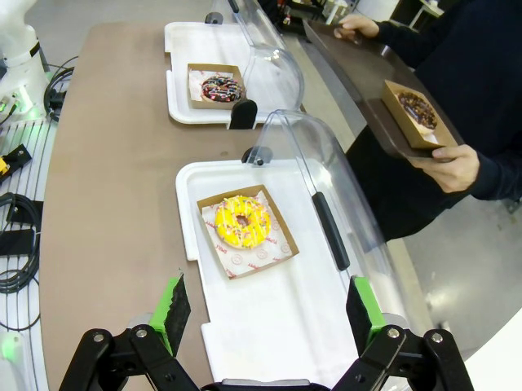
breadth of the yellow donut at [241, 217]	0.093 m
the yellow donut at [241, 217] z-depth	0.486 m
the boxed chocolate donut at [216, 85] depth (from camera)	0.631 m
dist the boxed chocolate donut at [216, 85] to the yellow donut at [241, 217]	0.333 m
